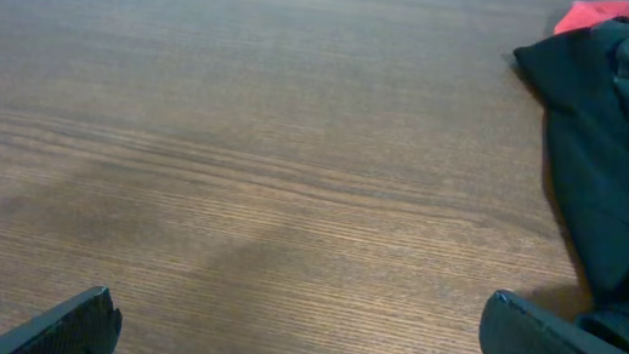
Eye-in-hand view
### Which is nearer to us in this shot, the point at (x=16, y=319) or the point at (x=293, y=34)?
Comparing how far the point at (x=16, y=319) and the point at (x=293, y=34) are from the camera, the nearer is the point at (x=16, y=319).

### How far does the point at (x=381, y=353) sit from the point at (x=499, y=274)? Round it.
The Euclidean distance from the point at (x=499, y=274) to the point at (x=381, y=353) measures 9 centimetres.

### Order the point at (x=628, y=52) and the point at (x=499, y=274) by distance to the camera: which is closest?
Of the point at (x=628, y=52) and the point at (x=499, y=274), the one in front from the camera's view is the point at (x=499, y=274).

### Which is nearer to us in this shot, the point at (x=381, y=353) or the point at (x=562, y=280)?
The nearer to the camera, of the point at (x=381, y=353) and the point at (x=562, y=280), is the point at (x=381, y=353).

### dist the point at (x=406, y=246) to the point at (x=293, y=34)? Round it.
A string stretched from the point at (x=406, y=246) to the point at (x=293, y=34) would measure 26 centimetres.

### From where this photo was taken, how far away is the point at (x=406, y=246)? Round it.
The point at (x=406, y=246) sits 25 centimetres from the camera.

